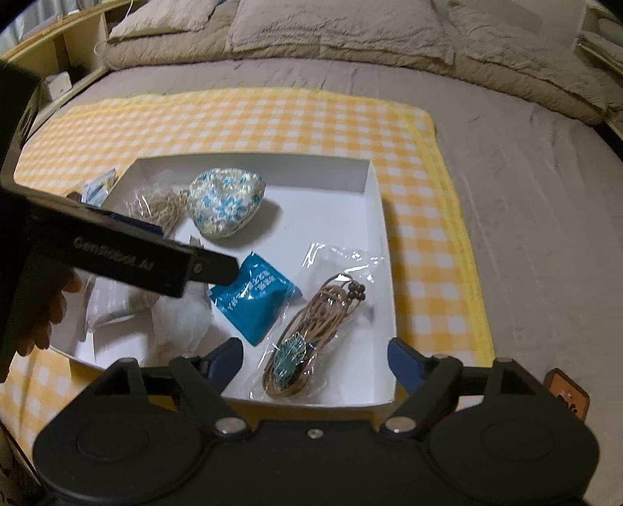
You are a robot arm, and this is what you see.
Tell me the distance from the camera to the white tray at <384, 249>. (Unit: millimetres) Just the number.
255
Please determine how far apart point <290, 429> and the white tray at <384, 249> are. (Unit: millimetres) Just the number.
216
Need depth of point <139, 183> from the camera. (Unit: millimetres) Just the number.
336
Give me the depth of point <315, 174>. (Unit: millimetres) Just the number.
347
